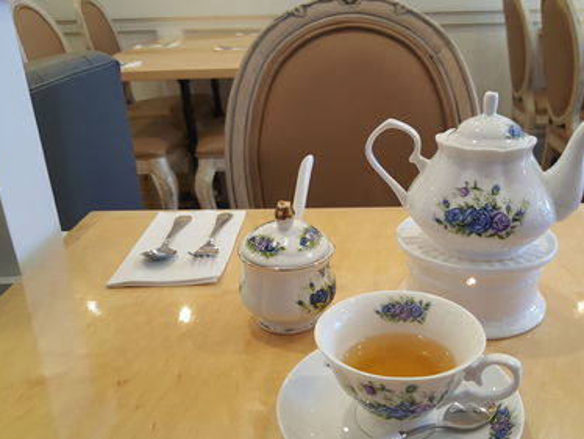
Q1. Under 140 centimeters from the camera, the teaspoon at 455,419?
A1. Yes

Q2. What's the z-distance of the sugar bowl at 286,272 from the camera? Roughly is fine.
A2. The camera is 69 centimeters from the sugar bowl at 286,272.

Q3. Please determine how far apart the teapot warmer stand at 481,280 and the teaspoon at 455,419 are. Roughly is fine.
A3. 14 centimeters or so.

